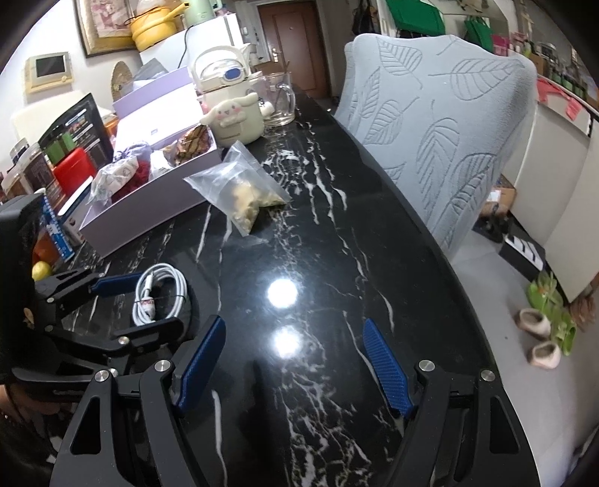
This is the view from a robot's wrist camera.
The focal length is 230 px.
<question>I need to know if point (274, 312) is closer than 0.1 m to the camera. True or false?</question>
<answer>false</answer>
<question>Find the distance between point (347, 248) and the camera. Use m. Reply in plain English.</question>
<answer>The camera sees point (347, 248) at a depth of 0.185 m.</answer>
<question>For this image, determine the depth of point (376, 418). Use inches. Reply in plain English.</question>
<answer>The camera is separated from point (376, 418) by 4.0 in.</answer>
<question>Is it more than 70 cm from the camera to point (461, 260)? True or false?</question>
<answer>true</answer>
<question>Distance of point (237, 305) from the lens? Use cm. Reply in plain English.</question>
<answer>Relative to the camera, point (237, 305) sits at a depth of 16.8 cm.</answer>
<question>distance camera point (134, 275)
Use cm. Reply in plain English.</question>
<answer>The range from the camera to point (134, 275) is 17.7 cm.</answer>
